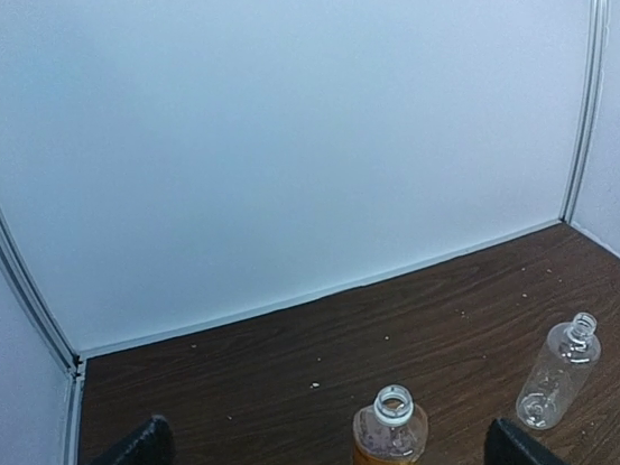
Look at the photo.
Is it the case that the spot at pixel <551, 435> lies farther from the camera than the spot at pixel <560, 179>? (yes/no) No.
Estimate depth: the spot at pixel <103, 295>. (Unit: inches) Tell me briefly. Depth: 21.6 inches.
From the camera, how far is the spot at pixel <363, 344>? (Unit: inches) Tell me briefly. 21.7 inches, roughly.
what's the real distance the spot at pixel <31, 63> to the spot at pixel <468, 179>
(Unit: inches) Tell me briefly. I get 29.7 inches.
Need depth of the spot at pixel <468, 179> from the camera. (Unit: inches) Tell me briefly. Its depth is about 27.1 inches.
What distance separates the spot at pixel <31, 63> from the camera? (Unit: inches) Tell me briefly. It's 14.7 inches away.
